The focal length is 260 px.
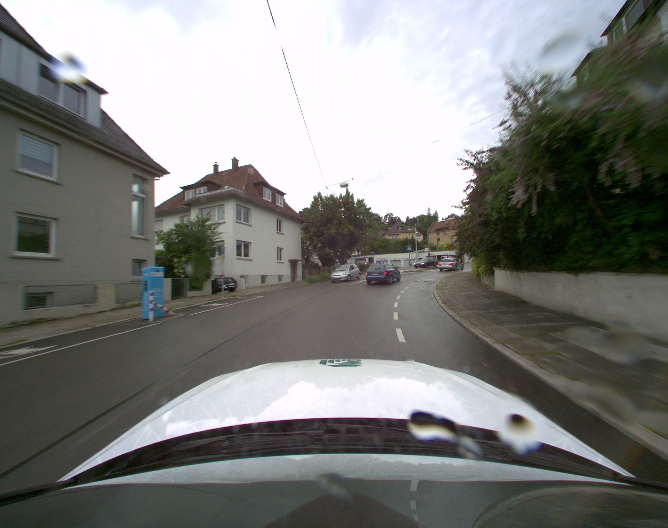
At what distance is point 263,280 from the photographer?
23.8m

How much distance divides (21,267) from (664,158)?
1670 centimetres

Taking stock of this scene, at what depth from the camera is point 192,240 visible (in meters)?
16.5

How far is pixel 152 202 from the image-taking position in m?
14.4

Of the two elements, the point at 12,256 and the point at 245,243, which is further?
the point at 245,243

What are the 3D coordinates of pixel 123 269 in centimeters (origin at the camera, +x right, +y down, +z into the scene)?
(-1022, 27, 1260)

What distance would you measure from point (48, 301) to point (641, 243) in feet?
56.2

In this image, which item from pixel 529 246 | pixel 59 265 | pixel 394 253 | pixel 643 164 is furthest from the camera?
pixel 394 253

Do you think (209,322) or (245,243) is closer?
(209,322)

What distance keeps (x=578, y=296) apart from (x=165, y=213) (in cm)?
2987

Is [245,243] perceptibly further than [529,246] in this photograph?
Yes

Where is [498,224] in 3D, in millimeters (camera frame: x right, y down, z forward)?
(5103, -1218, 7868)

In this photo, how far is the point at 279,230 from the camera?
26950 mm

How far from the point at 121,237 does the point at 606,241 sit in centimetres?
1738

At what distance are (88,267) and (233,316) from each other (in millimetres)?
8095

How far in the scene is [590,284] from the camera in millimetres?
5380

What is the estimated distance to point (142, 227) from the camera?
14072 mm

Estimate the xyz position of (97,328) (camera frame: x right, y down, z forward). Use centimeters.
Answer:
(-734, 196, 807)

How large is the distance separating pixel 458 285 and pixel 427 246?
202 ft

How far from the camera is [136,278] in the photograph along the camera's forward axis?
43.7ft

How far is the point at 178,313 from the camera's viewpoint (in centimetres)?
971

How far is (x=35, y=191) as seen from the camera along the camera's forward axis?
9627 mm

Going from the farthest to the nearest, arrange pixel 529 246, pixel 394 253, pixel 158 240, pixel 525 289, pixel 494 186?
pixel 394 253 → pixel 158 240 → pixel 525 289 → pixel 529 246 → pixel 494 186
